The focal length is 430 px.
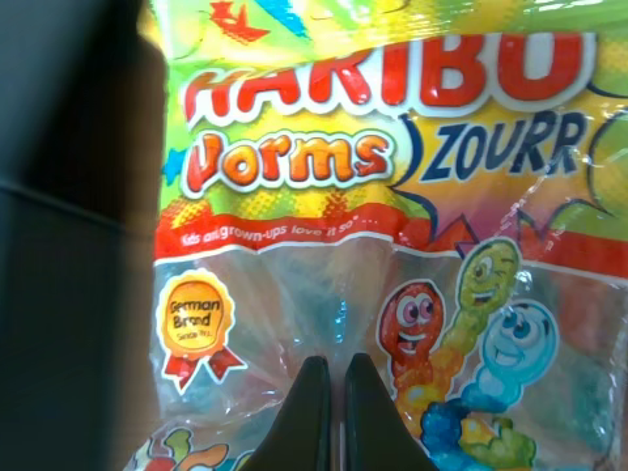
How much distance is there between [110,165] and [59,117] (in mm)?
38

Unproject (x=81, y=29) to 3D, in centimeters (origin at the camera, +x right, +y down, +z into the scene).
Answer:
(-11.5, -10.3, 21.4)

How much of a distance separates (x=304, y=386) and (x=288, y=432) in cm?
1.5

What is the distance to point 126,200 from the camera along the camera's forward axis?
0.771 feet

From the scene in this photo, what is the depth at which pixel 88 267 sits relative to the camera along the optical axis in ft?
0.656

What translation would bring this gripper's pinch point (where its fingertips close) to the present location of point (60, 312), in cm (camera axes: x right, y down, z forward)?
(-11.0, -0.2, 8.7)

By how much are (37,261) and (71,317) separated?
0.099ft

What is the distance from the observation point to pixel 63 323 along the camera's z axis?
0.600 ft

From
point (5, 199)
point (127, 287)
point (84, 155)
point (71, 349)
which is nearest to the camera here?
point (5, 199)

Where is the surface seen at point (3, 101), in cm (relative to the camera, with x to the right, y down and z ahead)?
(-13.6, -5.9, 19.0)

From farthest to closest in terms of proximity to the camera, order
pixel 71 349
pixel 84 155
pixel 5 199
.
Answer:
pixel 84 155, pixel 71 349, pixel 5 199

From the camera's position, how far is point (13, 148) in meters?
0.175

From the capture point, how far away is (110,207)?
22.2cm

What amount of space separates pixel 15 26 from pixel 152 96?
2.75 inches

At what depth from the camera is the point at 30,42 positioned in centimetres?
21.0

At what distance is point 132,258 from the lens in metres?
0.232

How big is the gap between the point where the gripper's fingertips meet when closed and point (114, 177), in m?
0.185

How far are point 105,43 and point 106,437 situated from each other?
198mm

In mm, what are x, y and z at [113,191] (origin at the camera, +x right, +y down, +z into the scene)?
(-105, -23, 226)

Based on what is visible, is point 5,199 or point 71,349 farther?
point 71,349

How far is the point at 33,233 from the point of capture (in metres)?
0.171

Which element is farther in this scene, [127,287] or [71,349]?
[127,287]

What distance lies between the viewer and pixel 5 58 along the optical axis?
0.206 m
